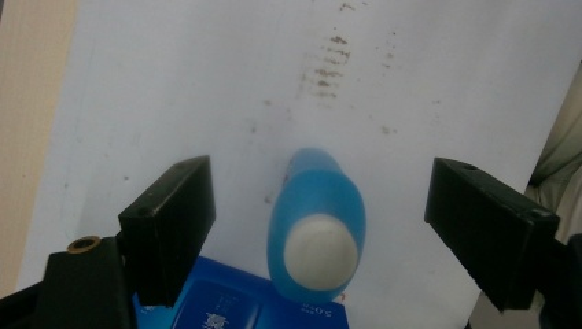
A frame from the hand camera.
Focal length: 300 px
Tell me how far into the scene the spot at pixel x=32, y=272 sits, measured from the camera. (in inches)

I'd estimate 13.3 in.

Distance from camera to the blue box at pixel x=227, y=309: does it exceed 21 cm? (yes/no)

Yes.

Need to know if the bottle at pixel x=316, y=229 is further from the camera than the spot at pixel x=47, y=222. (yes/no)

No.

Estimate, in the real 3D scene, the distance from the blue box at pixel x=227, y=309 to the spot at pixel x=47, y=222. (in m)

Estimated: 0.233 m.

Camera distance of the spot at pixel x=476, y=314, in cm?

The depth is 34.2 cm.

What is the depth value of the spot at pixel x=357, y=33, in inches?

About 11.7 in from the camera.

